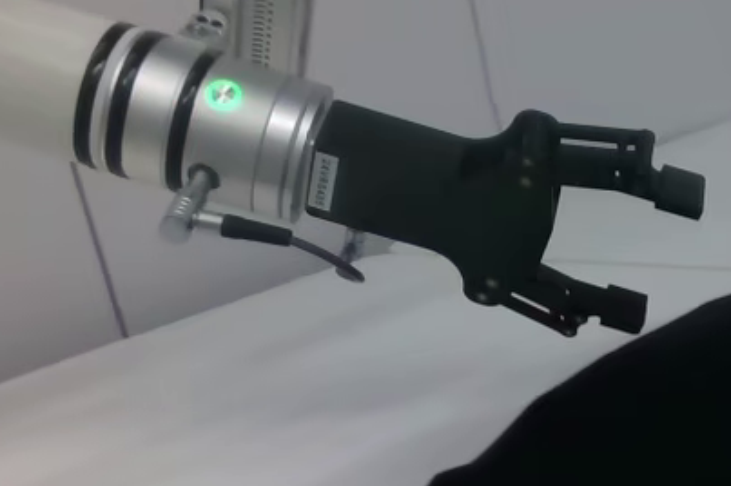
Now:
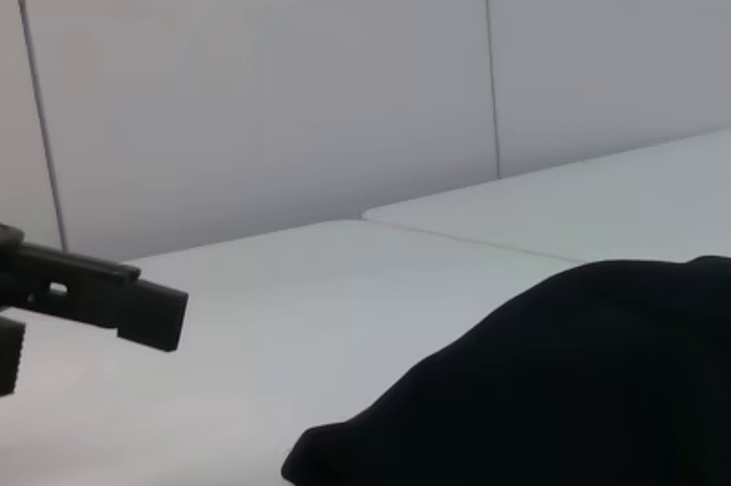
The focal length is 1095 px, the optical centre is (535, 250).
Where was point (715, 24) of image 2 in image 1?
[697, 24]
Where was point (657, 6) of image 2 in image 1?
[639, 15]
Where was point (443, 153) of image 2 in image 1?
hidden
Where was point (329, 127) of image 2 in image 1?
hidden
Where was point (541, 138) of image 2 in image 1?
hidden
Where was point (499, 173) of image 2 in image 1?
hidden
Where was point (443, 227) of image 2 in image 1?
hidden
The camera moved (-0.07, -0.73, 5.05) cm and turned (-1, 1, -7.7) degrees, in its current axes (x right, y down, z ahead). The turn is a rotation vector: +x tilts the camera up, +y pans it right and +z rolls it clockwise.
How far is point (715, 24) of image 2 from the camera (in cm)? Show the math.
Match in image 1: (697, 24)
Lens distortion: small
Corrected for the turn = (697, 24) rotated by (1, -1, 7.7) degrees = (708, 27)
Parallax in x = 708 − 715 = -7 px, too small to triangulate
Depth ≈ 118.0 cm
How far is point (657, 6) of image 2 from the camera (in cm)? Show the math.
Match in image 1: (639, 15)
Lens distortion: small
Corrected for the turn = (639, 15) rotated by (1, -1, 7.7) degrees = (652, 10)
Parallax in x = 652 − 657 = -5 px, too small to triangulate
Depth ≈ 112.7 cm
